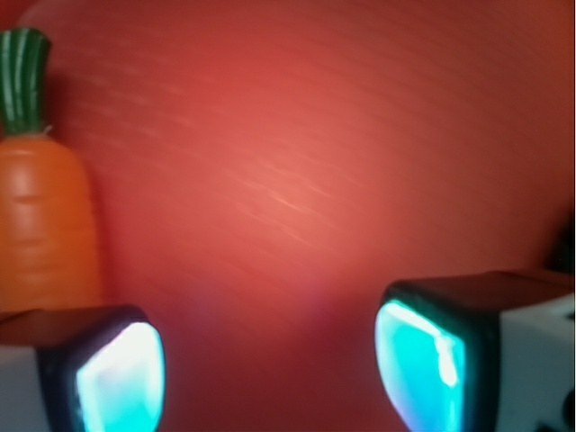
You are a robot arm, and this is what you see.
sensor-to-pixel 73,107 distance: 4.2 inches
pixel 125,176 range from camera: 4.2 inches
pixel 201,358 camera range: 4.2 inches
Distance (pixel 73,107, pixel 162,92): 1.4 inches
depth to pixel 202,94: 4.3 inches
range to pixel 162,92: 4.3 inches
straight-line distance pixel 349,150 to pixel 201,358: 3.8 inches
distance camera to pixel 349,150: 4.4 inches
